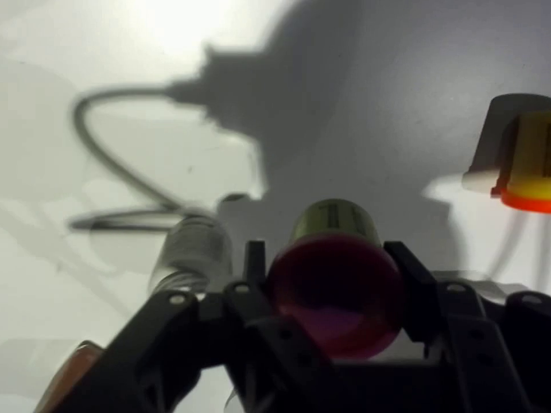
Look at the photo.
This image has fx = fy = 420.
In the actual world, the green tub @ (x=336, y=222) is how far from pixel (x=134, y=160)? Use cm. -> Approximately 15.1 centimeters.
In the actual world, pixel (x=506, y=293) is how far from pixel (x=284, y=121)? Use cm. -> Approximately 20.6 centimeters.
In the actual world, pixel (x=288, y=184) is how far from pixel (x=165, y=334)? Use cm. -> Approximately 18.0 centimeters.
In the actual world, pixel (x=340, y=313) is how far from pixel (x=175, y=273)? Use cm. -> Approximately 9.6 centimeters.
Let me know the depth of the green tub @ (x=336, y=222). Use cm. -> Approximately 16.3 centimeters.
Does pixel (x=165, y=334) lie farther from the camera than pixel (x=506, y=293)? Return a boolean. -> False
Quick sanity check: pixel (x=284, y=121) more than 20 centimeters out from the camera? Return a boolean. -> True
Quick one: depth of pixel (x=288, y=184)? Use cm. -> Approximately 27.2 centimeters.
